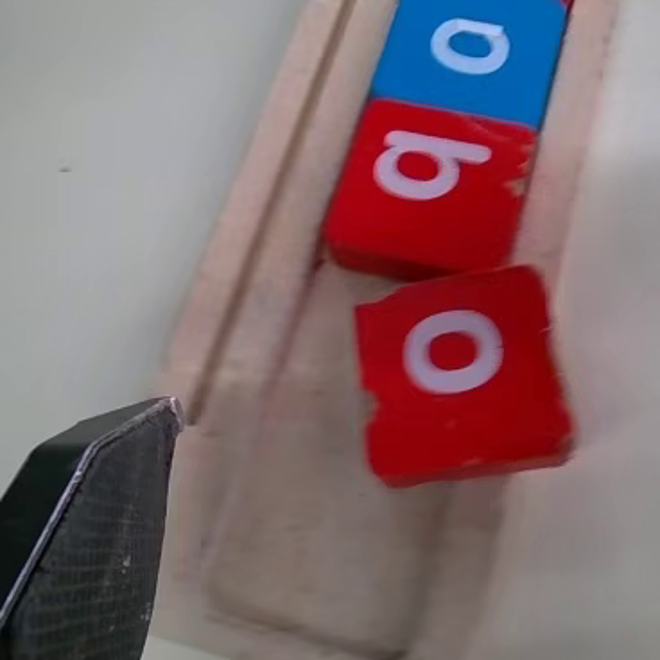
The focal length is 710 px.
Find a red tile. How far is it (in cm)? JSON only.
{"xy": [458, 372], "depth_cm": 11.0}
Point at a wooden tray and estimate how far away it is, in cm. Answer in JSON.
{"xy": [307, 571], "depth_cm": 11.3}
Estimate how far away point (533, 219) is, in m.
0.13
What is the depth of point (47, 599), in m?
0.06
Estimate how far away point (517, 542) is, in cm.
11.1
